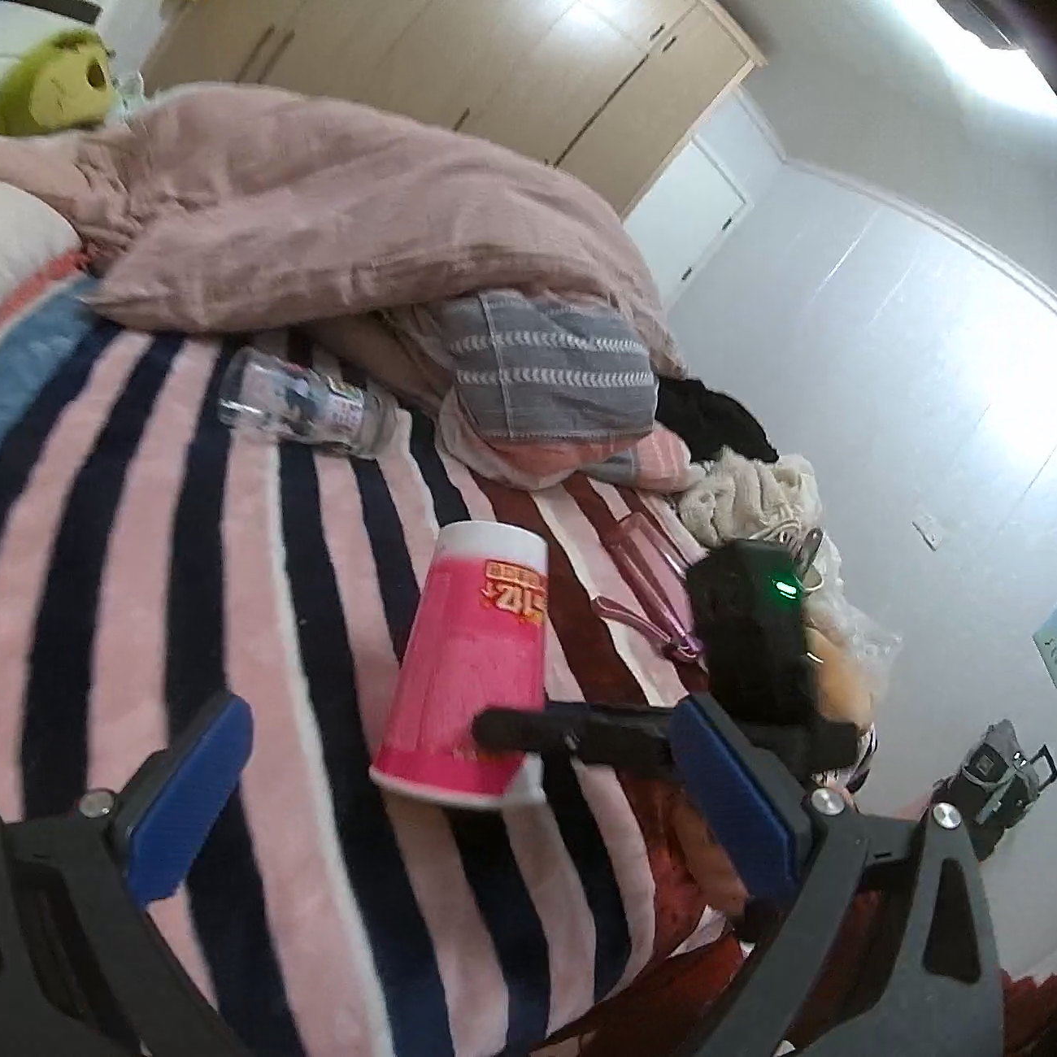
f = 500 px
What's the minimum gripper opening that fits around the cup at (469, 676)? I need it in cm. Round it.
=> 7cm.
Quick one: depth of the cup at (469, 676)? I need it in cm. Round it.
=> 21cm.
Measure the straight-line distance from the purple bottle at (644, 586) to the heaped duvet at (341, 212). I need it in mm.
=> 522mm.
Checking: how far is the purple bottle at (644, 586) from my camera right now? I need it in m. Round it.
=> 0.51m.
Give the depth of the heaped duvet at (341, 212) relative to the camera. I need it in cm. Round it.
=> 44cm.
